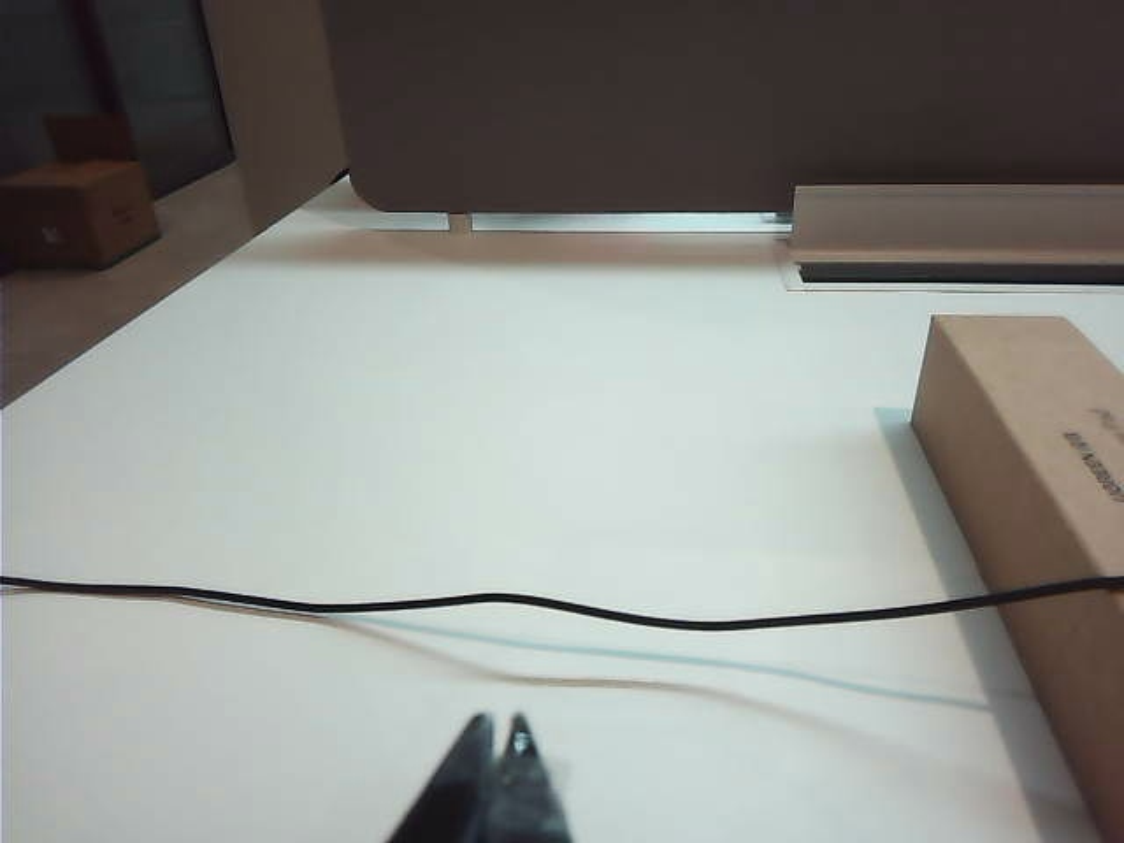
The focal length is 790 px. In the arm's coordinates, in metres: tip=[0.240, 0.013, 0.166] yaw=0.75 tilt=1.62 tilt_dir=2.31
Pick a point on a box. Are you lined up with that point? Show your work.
Box: pixel (1037, 510)
Where the gripper would land if it went straight down: below the picture
Error right in the picture ≈ 0.171 m
Error up in the picture ≈ 0.177 m
Picture right, in the arm's axes = (cos(yaw), sin(yaw)) = (cos(0.75), sin(0.75)) = (0.732, 0.682)
Picture up, in the arm's axes = (-sin(yaw), cos(yaw)) = (-0.682, 0.732)
Move = error right * picture right + error up * picture up = 0.171 * (0.732, 0.682) + 0.177 * (-0.682, 0.732) = (0.004, 0.246) m
New position = tip + move = (0.240, 0.013) + (0.004, 0.246) = (0.244, 0.259) m
Length of the move = sqrt(0.004^2 + 0.246^2) = 0.246 m
Lined up (within 0.02 m)? 0.246 >= 0.02, so no
